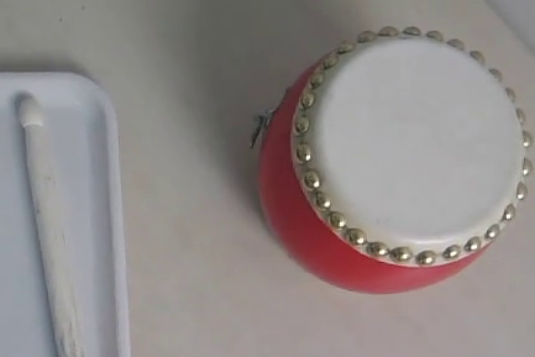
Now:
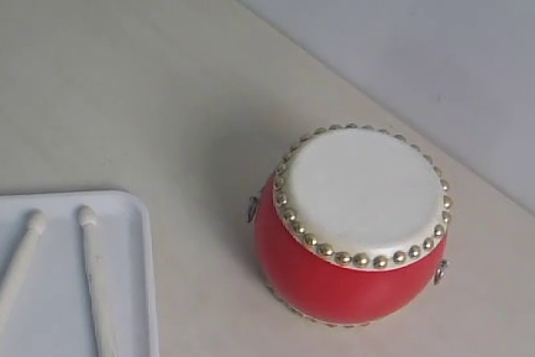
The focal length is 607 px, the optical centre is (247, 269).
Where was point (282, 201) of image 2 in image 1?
[303, 157]
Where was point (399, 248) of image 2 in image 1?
[454, 241]
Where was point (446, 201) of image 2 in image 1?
[525, 167]
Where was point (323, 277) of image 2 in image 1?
[346, 263]
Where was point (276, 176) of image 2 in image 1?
[297, 110]
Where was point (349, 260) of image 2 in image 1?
[385, 252]
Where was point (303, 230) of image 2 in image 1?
[328, 205]
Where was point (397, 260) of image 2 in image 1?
[448, 255]
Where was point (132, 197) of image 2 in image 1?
[93, 85]
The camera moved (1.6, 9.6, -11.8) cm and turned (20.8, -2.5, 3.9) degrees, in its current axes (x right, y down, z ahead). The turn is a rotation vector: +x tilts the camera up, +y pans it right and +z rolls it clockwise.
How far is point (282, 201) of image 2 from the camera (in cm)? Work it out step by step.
Same point in image 1: (303, 157)
Lens distortion: small
Without the rotation = (303, 157) rotated by (-20.8, 2.5, -3.9) degrees = (330, 375)
Parallax in y = 375 - 201 = 174 px
Pixels from centre = 375 - 269 = 106 px
Depth = (focal length · move down - pixels from centre · move ahead) / parallax = (607 · 9.6 - 106 · (-11.8)) / 174 = (5827.2 - (-1250.8)) / 174 = 7078 / 174 = 40.7 cm
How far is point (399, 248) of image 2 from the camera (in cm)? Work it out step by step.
Same point in image 1: (454, 241)
Lens distortion: small
Without the rotation = (454, 241) rotated by (-20.8, 2.5, -3.9) degrees = (500, 453)
Parallax in y = 453 - 248 = 205 px
Pixels from centre = 453 - 269 = 184 px
Depth = (focal length · move down - pixels from centre · move ahead) / parallax = (607 · 9.6 - 184 · (-11.8)) / 205 = (5827.2 - (-2171.2)) / 205 = 7998.4 / 205 = 39.0 cm
